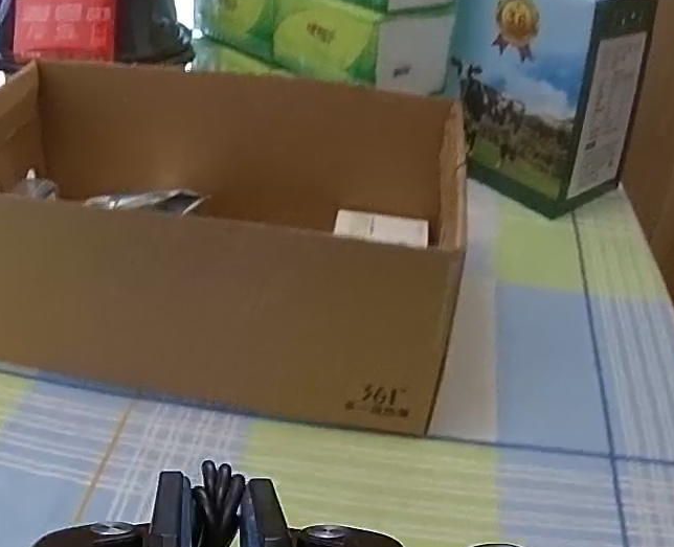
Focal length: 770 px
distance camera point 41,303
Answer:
43.5 cm
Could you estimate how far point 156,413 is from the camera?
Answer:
45.3 cm
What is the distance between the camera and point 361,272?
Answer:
39.3 cm
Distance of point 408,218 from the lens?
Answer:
61.0 cm
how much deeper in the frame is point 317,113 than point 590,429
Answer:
10.0 cm
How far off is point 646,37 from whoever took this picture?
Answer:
65.9 cm
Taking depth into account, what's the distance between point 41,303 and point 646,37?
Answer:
56.4 cm
